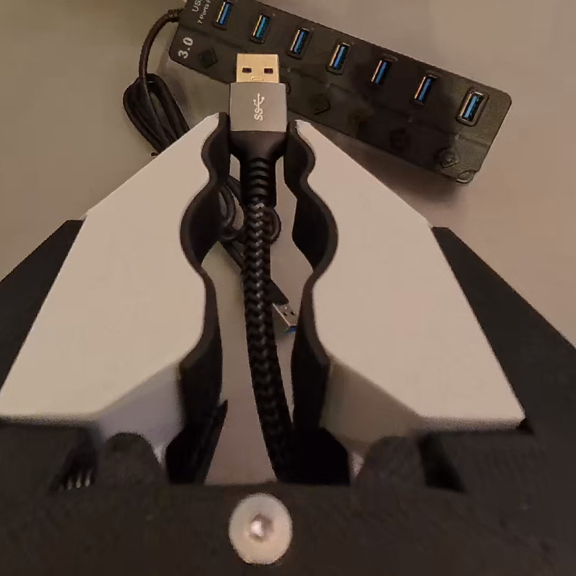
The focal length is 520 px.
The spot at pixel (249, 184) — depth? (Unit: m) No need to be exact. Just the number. 0.12
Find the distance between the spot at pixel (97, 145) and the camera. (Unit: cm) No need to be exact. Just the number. 27
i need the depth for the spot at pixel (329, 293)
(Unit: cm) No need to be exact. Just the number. 8
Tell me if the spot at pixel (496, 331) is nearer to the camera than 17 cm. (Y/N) Y
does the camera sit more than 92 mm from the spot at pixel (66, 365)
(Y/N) N
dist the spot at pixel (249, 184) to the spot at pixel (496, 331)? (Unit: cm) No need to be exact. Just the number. 7
